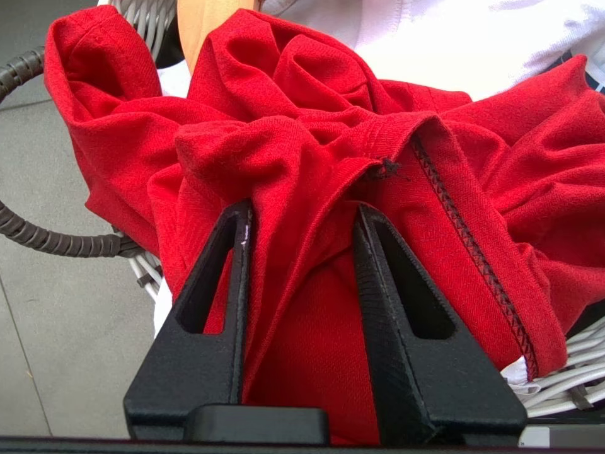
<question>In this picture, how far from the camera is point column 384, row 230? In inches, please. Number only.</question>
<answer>4.5</answer>
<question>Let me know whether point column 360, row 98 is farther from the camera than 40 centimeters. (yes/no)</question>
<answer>no</answer>
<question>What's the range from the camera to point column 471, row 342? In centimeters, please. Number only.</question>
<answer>8.1</answer>
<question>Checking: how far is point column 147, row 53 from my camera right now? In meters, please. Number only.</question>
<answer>0.207</answer>
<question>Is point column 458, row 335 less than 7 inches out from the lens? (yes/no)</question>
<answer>yes</answer>
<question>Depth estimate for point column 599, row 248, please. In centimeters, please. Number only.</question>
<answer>14.8</answer>
